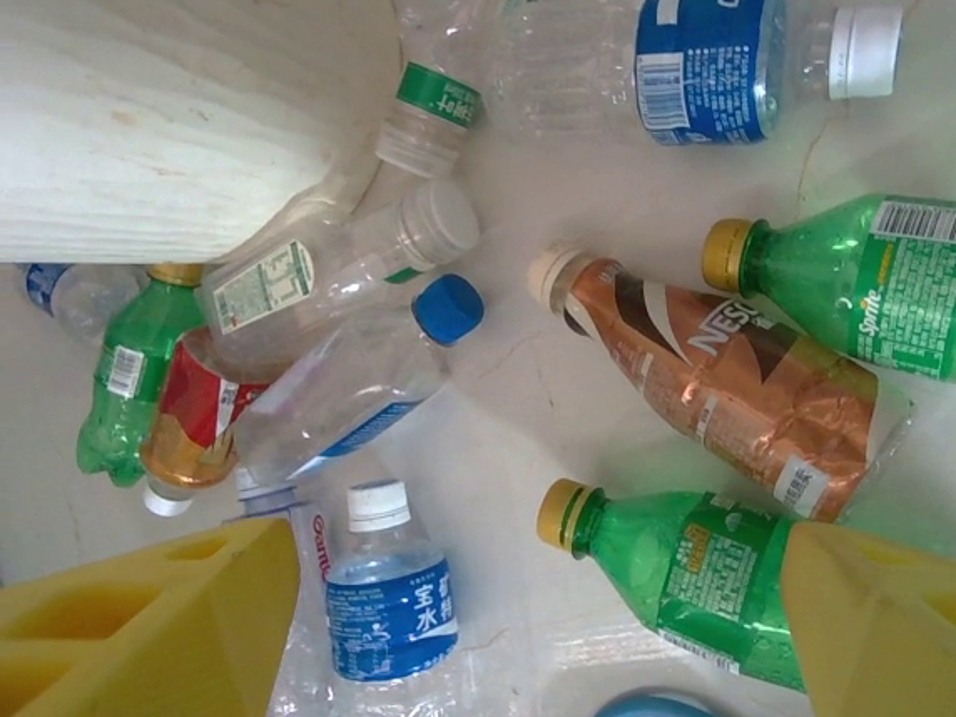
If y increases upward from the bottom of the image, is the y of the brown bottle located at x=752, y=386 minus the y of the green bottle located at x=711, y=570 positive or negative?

positive

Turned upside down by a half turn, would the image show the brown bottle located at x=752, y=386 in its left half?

yes

